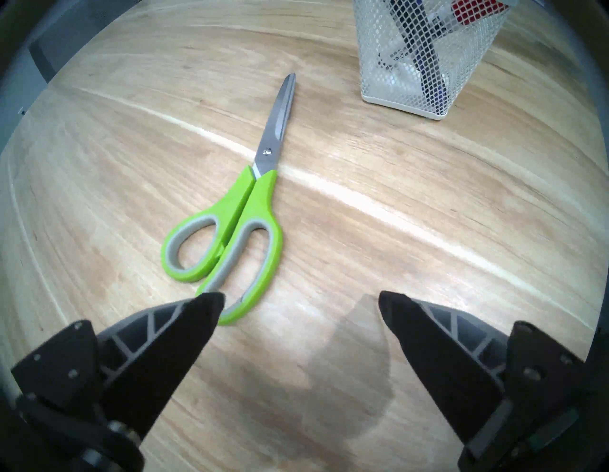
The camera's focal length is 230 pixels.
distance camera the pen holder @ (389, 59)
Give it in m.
0.137 m or so.
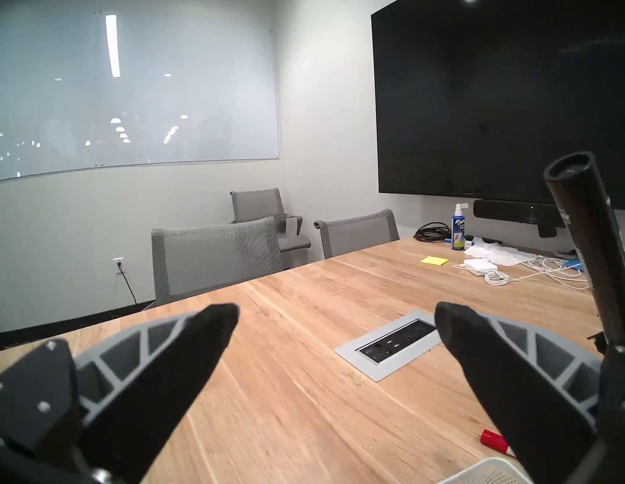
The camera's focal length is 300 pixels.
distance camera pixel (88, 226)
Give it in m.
2.076 m or so.
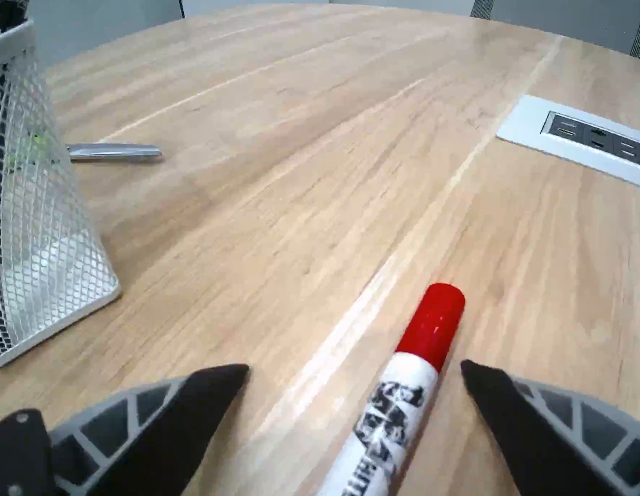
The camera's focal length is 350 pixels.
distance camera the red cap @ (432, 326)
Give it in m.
0.115 m or so.
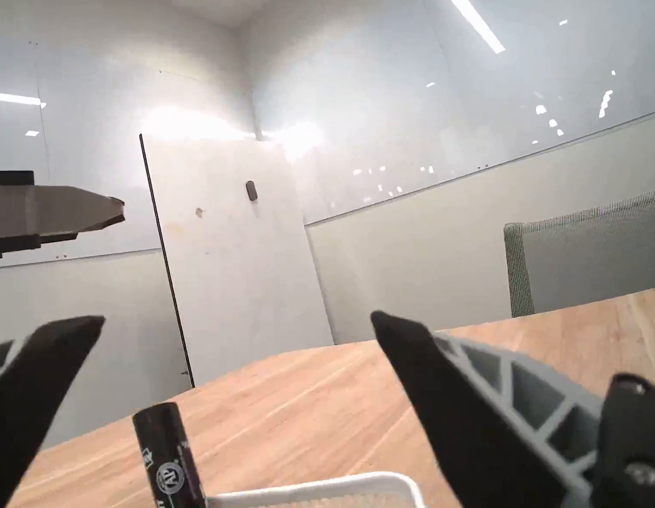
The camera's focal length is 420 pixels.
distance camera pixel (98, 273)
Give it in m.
1.935 m or so.
